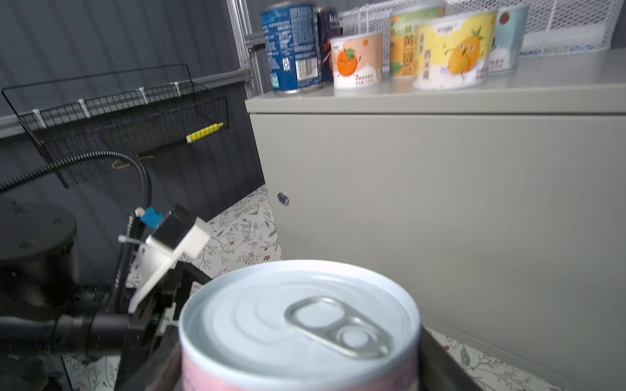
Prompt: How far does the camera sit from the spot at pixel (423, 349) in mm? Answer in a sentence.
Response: The depth of the spot at pixel (423, 349) is 83 mm.

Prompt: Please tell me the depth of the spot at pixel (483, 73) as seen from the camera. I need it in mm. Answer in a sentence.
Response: The distance from the camera to the spot at pixel (483, 73) is 254 mm.

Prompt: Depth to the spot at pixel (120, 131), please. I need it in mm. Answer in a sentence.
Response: The spot at pixel (120, 131) is at a depth of 567 mm.

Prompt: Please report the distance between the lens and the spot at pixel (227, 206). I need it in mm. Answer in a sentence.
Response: The spot at pixel (227, 206) lies at roughly 886 mm from the camera.

